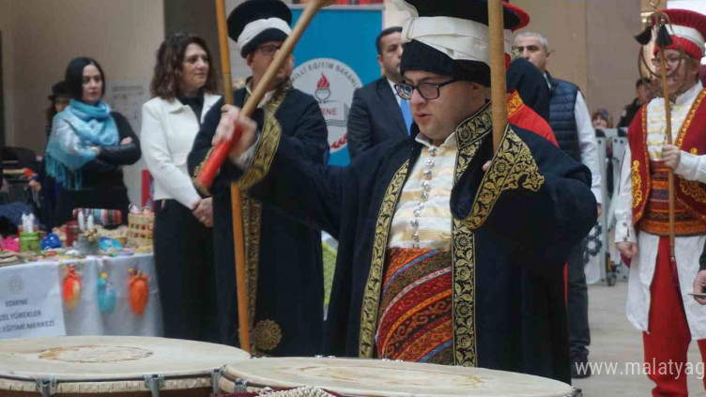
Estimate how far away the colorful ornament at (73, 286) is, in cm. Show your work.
Edges: (71, 263), (71, 308)
Physical span: about 22.1 cm
Span in pixels = 308 - 263 = 45 px
Focal length: about 1170 px
Distance = focal length * physical span / span in pixels = 1170 * 22.1 / 45 = 574.6 cm
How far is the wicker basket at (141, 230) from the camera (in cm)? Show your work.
Edges: (140, 212), (140, 248)
Physical span: about 19.6 cm
Span in pixels = 248 - 212 = 36 px
Distance = focal length * physical span / span in pixels = 1170 * 19.6 / 36 = 637.0 cm
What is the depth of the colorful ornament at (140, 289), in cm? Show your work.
Edges: (138, 269), (138, 316)
Physical span: about 24.3 cm
Span in pixels = 316 - 269 = 47 px
Distance = focal length * physical span / span in pixels = 1170 * 24.3 / 47 = 604.9 cm
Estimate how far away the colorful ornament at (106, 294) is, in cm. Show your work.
Edges: (104, 271), (108, 313)
Physical span: about 21.1 cm
Span in pixels = sqrt((108 - 104)^2 + (313 - 271)^2) = 42 px
Distance = focal length * physical span / span in pixels = 1170 * 21.1 / 42 = 587.8 cm
